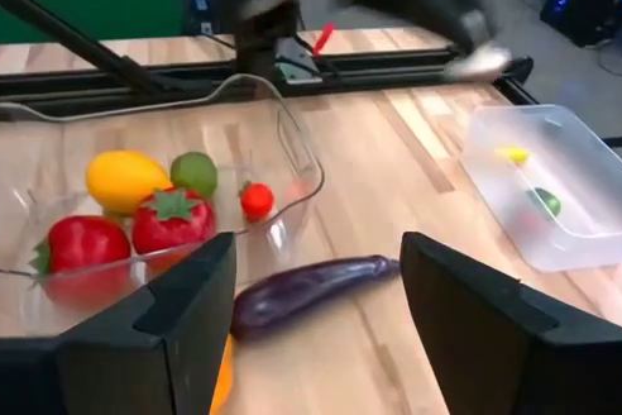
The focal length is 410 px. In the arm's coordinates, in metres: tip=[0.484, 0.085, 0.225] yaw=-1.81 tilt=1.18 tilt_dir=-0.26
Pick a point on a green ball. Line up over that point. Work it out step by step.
Green ball: at (192, 173)
Going straight down, the gripper lands: below the image
Gap right in the image ≈ -0.094 m
Gap up in the image ≈ 0.219 m
Image right, in the arm's axes = (cos(yaw), sin(yaw)) = (cos(-1.81), sin(-1.81)) = (-0.237, -0.972)
Image up, in the arm's axes = (-sin(yaw), cos(yaw)) = (0.972, -0.237)
Move = gap right * image right + gap up * image up = -0.094 * (-0.237, -0.972) + 0.219 * (0.972, -0.237) = (0.235, 0.039) m
New position = tip + move = (0.484, 0.085) + (0.235, 0.039) = (0.719, 0.124) m
Distance to move = sqrt(0.235^2 + 0.039^2) = 0.238 m
Lined up before the move (within 0.02 m)? 0.238 >= 0.02, so no
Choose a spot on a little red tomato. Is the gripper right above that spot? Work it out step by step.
Little red tomato: at (256, 198)
Going straight down, the gripper lands: below the image
Gap right in the image ≈ -0.034 m
Gap up in the image ≈ 0.208 m
Image right, in the arm's axes = (cos(yaw), sin(yaw)) = (cos(-1.81), sin(-1.81)) = (-0.237, -0.972)
Image up, in the arm's axes = (-sin(yaw), cos(yaw)) = (0.972, -0.237)
Move = gap right * image right + gap up * image up = -0.034 * (-0.237, -0.972) + 0.208 * (0.972, -0.237) = (0.210, -0.016) m
New position = tip + move = (0.484, 0.085) + (0.210, -0.016) = (0.694, 0.069) m
Distance to move = sqrt(0.210^2 + (-0.016)^2) = 0.211 m
Lined up (within 0.02 m)? 0.211 >= 0.02, so no
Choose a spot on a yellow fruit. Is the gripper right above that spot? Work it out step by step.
Yellow fruit: at (125, 180)
Going straight down, the gripper lands: below the image
Gap right in the image ≈ -0.147 m
Gap up in the image ≈ 0.197 m
Image right, in the arm's axes = (cos(yaw), sin(yaw)) = (cos(-1.81), sin(-1.81)) = (-0.237, -0.972)
Image up, in the arm's axes = (-sin(yaw), cos(yaw)) = (0.972, -0.237)
Move = gap right * image right + gap up * image up = -0.147 * (-0.237, -0.972) + 0.197 * (0.972, -0.237) = (0.226, 0.096) m
New position = tip + move = (0.484, 0.085) + (0.226, 0.096) = (0.710, 0.181) m
Distance to move = sqrt(0.226^2 + 0.096^2) = 0.246 m
Lined up (within 0.02 m)? 0.246 >= 0.02, so no
